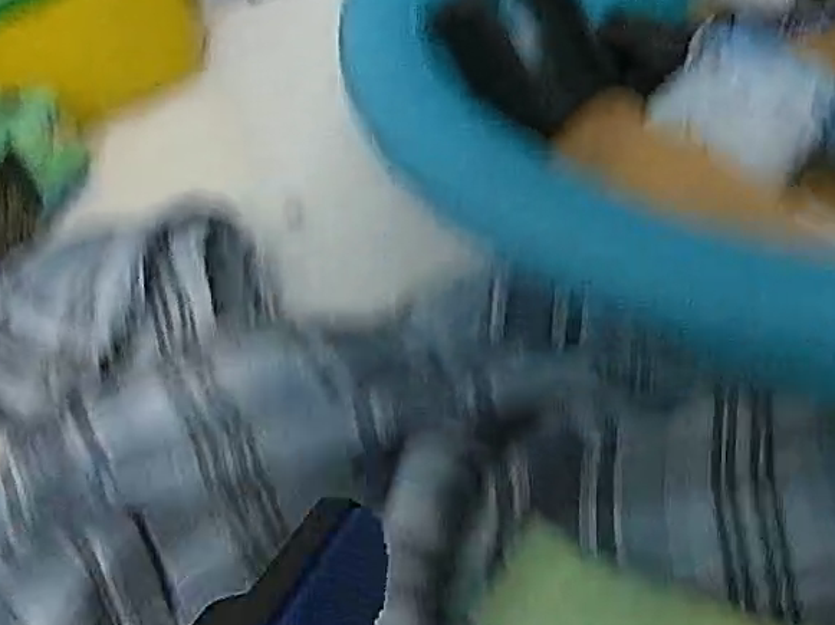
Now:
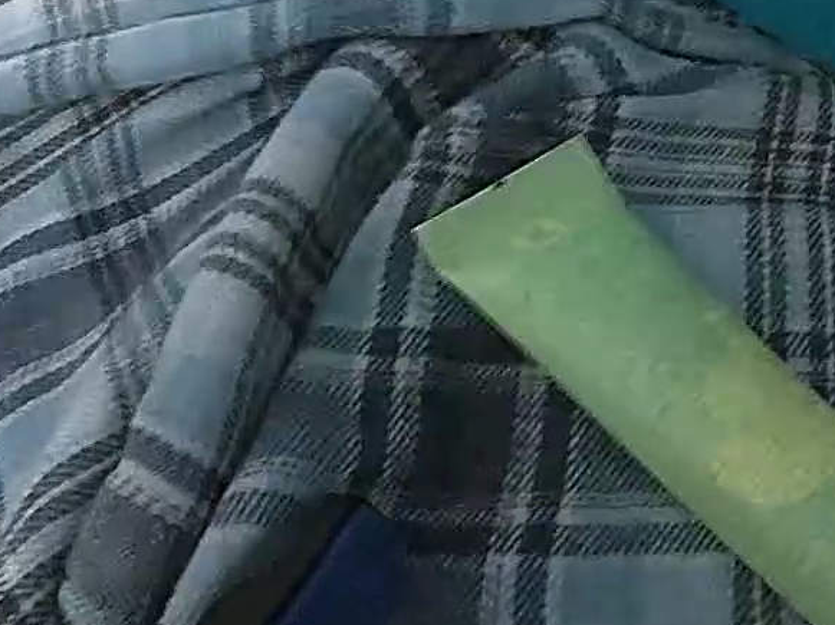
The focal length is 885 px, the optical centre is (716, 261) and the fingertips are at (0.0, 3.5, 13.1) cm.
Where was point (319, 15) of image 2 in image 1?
[402, 408]
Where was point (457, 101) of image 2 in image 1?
[507, 447]
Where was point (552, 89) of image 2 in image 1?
[569, 436]
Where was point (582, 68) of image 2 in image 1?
[587, 418]
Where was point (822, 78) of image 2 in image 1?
[751, 390]
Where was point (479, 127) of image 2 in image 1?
[527, 471]
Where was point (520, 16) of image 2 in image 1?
[539, 384]
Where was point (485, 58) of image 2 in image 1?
[520, 417]
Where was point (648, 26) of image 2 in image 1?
[627, 365]
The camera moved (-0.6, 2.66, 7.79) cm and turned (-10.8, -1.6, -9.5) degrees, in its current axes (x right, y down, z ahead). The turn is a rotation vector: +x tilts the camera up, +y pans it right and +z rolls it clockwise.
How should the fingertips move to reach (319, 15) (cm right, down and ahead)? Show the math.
Same point in image 1: (402, 408)
Lens distortion: too large to triangulate
Depth by eye ≈ 13.9 cm
Right of the camera ≈ -6.9 cm
Down from the camera ≈ -4.3 cm
Offset = (right, down, depth) − fingertips = (-6.9, -4.3, 13.9) − (0.0, 3.5, 13.1) = (-6.9, -7.8, 0.8) cm
Between the fingers? no
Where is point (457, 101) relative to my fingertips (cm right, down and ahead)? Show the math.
Same point in image 1: (507, 447)
Lens distortion: too large to triangulate
Depth by eye ≈ 14.7 cm
Right of the camera ≈ -4.5 cm
Down from the camera ≈ -2.8 cm
Offset = (right, down, depth) − fingertips = (-4.5, -2.8, 14.7) − (0.0, 3.5, 13.1) = (-4.5, -6.3, 1.6) cm
Between the fingers? no
